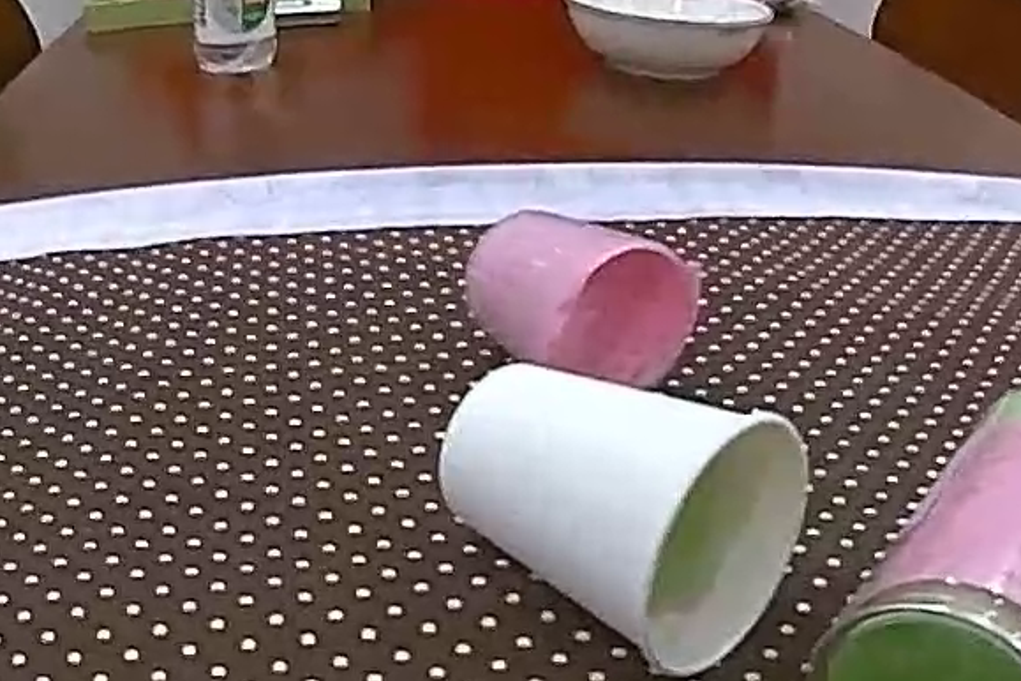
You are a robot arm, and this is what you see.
Across, is the white cup @ (658, 508) bigger than 6 inches? Write 1 for yes and 0 for no. -> 0
Give an estimate of the overall length of the white cup @ (658, 508). Report lengths in inches. -> 4.1
What's the 3D distance the pink-green canister @ (961, 669) to the small pink cup @ (598, 302) in inches? -> 8.5
